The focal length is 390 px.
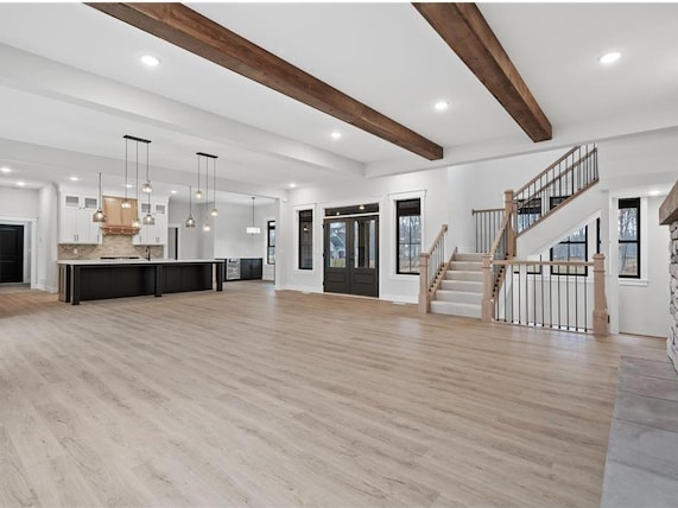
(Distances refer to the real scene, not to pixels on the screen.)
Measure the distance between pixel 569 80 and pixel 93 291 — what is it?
9.29m

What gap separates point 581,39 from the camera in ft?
10.8

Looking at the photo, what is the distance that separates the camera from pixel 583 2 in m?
2.80

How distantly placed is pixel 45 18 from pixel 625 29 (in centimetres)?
456

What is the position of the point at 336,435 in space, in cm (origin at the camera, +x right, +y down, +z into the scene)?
(-1, 105, 224)

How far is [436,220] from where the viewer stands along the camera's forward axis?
8.09 meters

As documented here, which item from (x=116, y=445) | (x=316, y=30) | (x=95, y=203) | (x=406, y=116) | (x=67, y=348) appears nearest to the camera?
(x=116, y=445)

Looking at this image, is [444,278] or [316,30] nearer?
[316,30]

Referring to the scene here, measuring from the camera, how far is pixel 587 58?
11.9 ft

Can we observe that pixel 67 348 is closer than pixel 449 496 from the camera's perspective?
No

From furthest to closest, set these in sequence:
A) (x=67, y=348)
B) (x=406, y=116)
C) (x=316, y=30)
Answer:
(x=406, y=116)
(x=67, y=348)
(x=316, y=30)

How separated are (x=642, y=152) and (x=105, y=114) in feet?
23.9

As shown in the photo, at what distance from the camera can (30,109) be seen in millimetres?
4858

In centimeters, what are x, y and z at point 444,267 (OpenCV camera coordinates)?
(206, 27, 756)

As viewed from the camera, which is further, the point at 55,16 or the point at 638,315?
the point at 638,315

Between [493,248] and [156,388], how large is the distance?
5.47 metres

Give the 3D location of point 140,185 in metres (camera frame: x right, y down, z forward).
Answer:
(-4.99, -1.72, 9.59)

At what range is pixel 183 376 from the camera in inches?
129

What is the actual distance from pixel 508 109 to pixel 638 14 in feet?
4.87

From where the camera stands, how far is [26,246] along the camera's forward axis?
11.7 metres

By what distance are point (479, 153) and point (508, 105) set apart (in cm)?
201

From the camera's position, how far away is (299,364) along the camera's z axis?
3639mm

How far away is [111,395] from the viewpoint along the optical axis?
2.81m
